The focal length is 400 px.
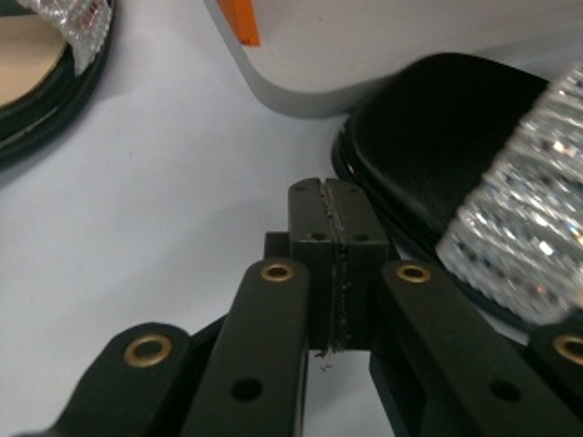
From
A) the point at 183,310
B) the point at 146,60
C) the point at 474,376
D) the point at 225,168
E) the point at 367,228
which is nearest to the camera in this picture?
the point at 474,376

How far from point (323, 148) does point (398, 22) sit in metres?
0.07

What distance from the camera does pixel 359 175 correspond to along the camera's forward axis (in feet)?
0.38

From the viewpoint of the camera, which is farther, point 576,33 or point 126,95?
point 576,33

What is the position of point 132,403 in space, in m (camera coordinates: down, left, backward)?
(0.023, 0.020, -0.049)

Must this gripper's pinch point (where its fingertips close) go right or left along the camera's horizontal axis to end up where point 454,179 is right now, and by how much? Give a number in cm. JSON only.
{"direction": "right", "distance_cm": 4.0}

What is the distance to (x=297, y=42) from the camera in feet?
0.48

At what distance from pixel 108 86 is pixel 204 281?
0.275 feet

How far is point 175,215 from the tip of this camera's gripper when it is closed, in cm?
4.3

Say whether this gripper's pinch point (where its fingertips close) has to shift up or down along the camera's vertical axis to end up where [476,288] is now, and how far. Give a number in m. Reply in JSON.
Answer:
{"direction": "down", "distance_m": 0.023}

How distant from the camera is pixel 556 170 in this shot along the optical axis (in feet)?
0.29

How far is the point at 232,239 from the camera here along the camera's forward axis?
11.6cm

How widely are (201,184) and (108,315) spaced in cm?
4.6

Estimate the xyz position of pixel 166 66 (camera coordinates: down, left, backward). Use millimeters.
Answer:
(-57, 47, -149)

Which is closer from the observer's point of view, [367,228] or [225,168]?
[367,228]

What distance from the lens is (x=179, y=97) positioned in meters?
0.14

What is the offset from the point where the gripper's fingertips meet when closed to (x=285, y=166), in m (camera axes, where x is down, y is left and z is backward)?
(-0.012, 0.008, -0.022)

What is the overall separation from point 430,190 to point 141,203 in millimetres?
85

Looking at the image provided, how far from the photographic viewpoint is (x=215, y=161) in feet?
0.42

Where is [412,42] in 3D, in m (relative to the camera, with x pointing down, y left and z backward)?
(-0.068, -0.047, -0.153)

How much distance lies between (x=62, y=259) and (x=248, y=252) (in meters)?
0.05

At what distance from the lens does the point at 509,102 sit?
0.13 meters

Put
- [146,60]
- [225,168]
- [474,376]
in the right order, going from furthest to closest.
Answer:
1. [146,60]
2. [225,168]
3. [474,376]

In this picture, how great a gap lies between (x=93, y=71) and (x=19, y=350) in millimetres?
94

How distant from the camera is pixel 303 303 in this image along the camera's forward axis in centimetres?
6.4

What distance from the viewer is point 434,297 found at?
65 mm

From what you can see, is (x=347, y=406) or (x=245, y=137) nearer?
(x=347, y=406)
